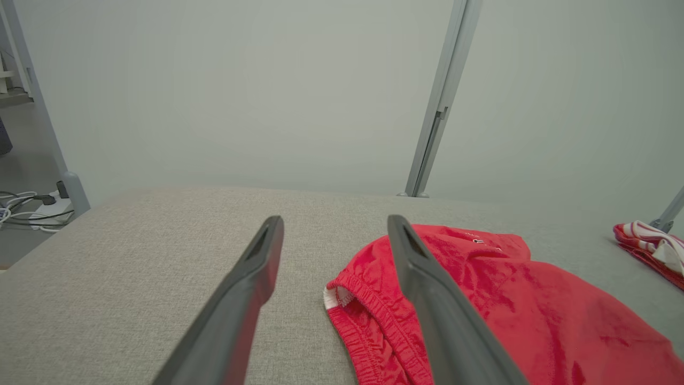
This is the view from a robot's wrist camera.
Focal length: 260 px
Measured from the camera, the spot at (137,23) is 55 centimetres away.
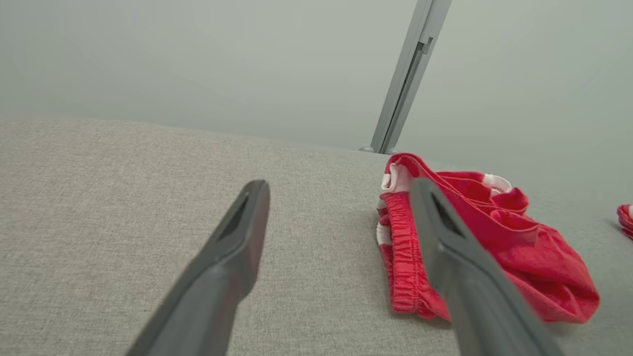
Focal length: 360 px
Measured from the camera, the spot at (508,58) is 73 centimetres away.
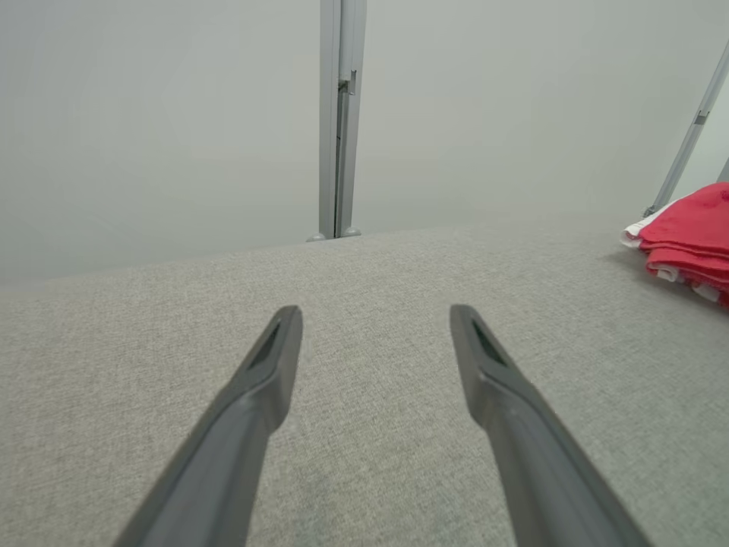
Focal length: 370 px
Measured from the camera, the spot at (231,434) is 7 centimetres away.
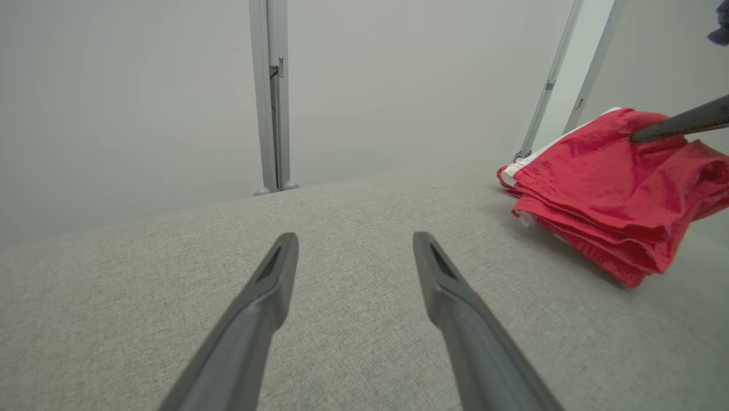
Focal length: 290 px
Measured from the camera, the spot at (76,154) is 43 centimetres away.
